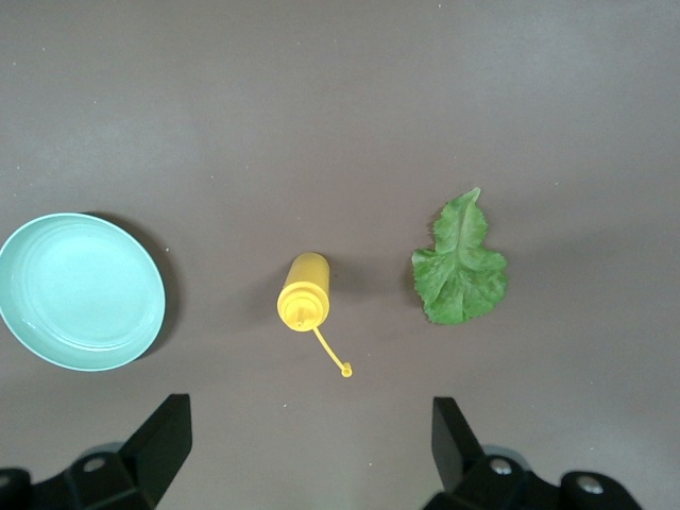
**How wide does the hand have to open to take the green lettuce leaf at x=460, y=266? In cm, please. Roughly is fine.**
Close to 9 centimeters.

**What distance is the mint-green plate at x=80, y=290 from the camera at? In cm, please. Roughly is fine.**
Somewhere near 50 centimeters.

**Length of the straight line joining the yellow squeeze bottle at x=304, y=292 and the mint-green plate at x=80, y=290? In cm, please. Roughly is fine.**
Somewhere around 32 centimeters.

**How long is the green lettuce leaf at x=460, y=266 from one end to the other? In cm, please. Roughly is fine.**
Around 14 centimeters long.

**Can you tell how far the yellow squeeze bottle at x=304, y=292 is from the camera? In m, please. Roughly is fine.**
It's roughly 0.36 meters from the lens.

